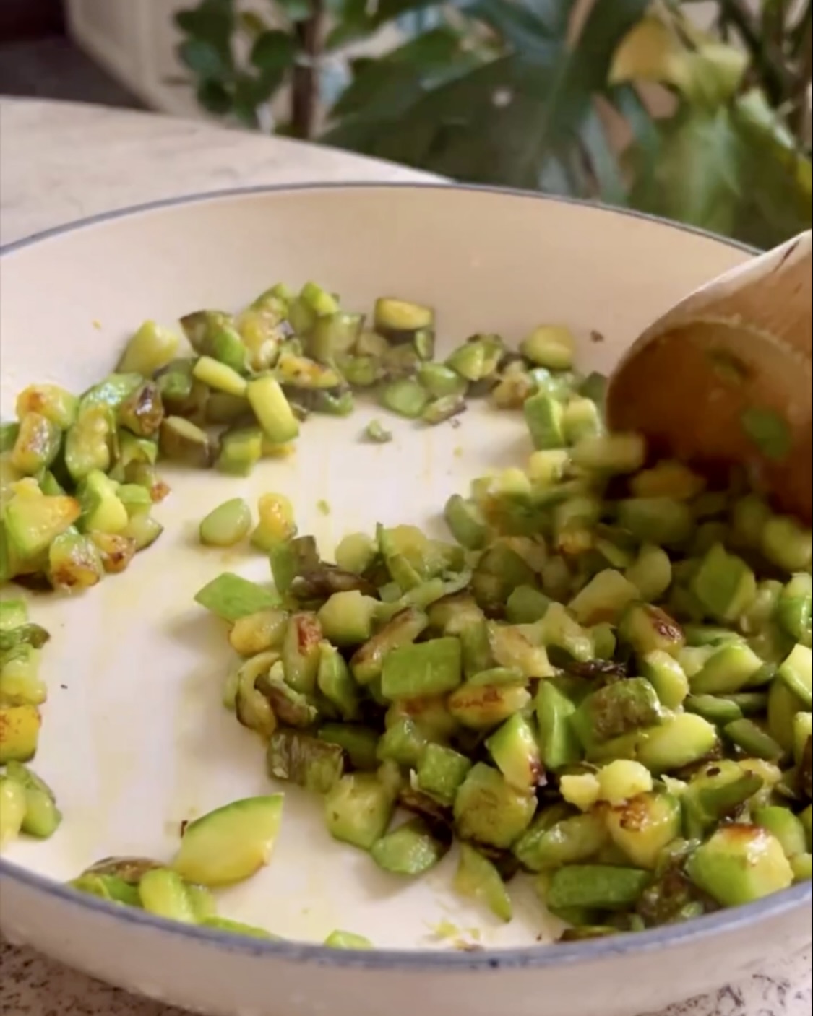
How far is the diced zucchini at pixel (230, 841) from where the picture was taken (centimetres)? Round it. 47 centimetres
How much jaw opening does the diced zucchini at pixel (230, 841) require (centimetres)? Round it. 2 centimetres
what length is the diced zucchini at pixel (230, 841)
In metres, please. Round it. 0.03 metres
